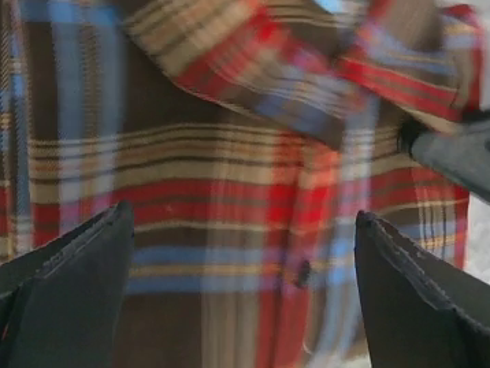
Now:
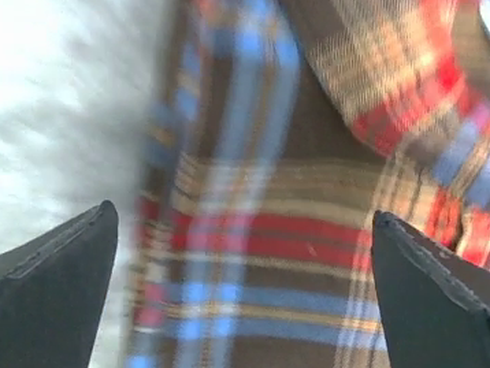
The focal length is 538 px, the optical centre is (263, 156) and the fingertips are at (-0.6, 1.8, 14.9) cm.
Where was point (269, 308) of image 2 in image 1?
[133, 269]
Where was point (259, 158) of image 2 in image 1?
[100, 127]
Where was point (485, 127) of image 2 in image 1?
[307, 67]
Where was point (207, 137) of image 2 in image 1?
[45, 116]
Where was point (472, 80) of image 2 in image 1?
[289, 26]
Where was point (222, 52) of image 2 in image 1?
[43, 34]
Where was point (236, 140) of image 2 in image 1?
[74, 114]
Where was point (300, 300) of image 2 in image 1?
[160, 256]
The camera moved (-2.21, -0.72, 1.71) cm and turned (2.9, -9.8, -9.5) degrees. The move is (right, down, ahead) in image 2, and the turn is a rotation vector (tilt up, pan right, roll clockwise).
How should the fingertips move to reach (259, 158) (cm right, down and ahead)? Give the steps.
Same point in image 1: (100, 127)
Lens distortion: small
Corrected for the turn = (100, 127) rotated by (-2.9, 9.8, 9.5) degrees = (201, 137)
Parallax in x = 201 - 259 = -58 px
Pixels from centre = 201 - 263 = -62 px
Depth = (focal length · move right - pixels from centre · move ahead) / parallax = (538 · (-2.21) - (-62) · 1.71) / (-58) = (-1188.98 - (-106.02)) / (-58) = -1082.96 / (-58) = 18.7 cm
Right of the camera = (x - centre x) · depth / focal length = (259 - 263) · 18.7 / 538 = -0.1 cm
Down from the camera = (y - centre y) · depth / focal length = (158 - 156) · 18.7 / 538 = 0.1 cm
Offset = (right, down, depth) - fingertips = (-0.1, 0.1, 18.7) - (-0.6, 1.8, 14.9) = (0.5, -1.7, 3.8) cm
Would the fingertips close on that exact spot? no
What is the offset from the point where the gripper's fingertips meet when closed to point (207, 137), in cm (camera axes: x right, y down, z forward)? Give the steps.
Same point in image 1: (45, 116)
Lens distortion: small
Corrected for the turn = (45, 116) rotated by (-2.9, 9.8, 9.5) degrees = (153, 118)
Parallax in x = 153 - 207 = -54 px
Pixels from centre = 153 - 263 = -110 px
Depth = (focal length · move right - pixels from centre · move ahead) / parallax = (538 · (-2.21) - (-110) · 1.71) / (-54) = (-1188.98 - (-188.1)) / (-54) = -1000.88 / (-54) = 18.5 cm
Right of the camera = (x - centre x) · depth / focal length = (207 - 263) · 18.5 / 538 = -1.9 cm
Down from the camera = (y - centre y) · depth / focal length = (137 - 156) · 18.5 / 538 = -0.7 cm
Offset = (right, down, depth) - fingertips = (-1.9, -0.7, 18.5) - (-0.6, 1.8, 14.9) = (-1.3, -2.5, 3.6) cm
Would the fingertips close on that exact spot? no
